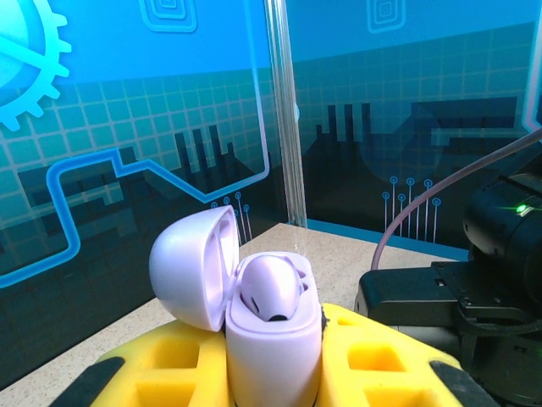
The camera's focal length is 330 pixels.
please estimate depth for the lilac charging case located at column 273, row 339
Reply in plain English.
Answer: The lilac charging case located at column 273, row 339 has a depth from the camera of 5.9 cm.
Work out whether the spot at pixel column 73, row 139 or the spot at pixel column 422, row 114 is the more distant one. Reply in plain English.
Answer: In terms of distance to the camera, between the spot at pixel column 73, row 139 and the spot at pixel column 422, row 114 the larger belongs to the spot at pixel column 422, row 114.
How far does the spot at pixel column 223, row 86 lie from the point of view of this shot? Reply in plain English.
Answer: From the viewpoint of this photo, the spot at pixel column 223, row 86 is 71.0 cm away.
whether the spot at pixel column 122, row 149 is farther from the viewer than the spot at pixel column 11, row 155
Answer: Yes.
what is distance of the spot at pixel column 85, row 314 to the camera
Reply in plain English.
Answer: From where the picture was taken, the spot at pixel column 85, row 314 is about 54.9 cm away.
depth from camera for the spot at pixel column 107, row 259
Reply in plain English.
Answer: From the viewpoint of this photo, the spot at pixel column 107, row 259 is 56.8 cm away.
